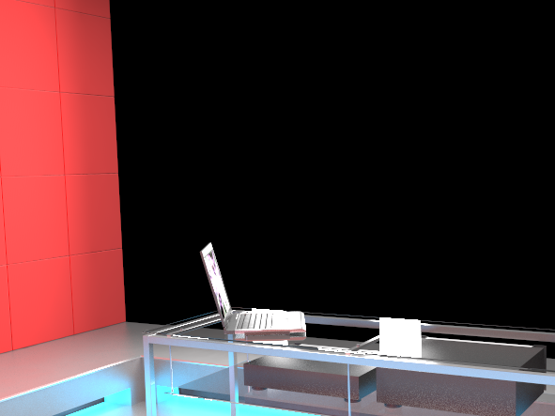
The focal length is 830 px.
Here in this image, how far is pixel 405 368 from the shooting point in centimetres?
237

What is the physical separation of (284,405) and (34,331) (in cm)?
265

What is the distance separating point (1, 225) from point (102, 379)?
3.68 feet

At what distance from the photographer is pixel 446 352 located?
2.40 metres

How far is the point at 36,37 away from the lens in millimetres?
4918

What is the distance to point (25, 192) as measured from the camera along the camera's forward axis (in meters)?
4.82

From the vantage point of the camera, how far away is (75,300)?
16.9ft

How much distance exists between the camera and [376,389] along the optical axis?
274cm

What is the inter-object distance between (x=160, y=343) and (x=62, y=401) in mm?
1385

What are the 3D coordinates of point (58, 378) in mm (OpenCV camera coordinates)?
(-1076, 840, 4012)

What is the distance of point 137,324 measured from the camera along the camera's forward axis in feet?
17.9

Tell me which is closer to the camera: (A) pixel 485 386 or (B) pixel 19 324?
(A) pixel 485 386

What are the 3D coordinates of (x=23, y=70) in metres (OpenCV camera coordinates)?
(-1.47, -0.79, 4.83)

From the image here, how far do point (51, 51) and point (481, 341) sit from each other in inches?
136

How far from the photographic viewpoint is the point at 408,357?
2.36 metres

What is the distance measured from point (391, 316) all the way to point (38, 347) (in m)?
2.05

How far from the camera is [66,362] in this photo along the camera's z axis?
4360mm

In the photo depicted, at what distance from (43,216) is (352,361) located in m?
2.99

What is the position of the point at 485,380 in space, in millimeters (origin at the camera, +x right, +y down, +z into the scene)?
(605, 502, 2412)
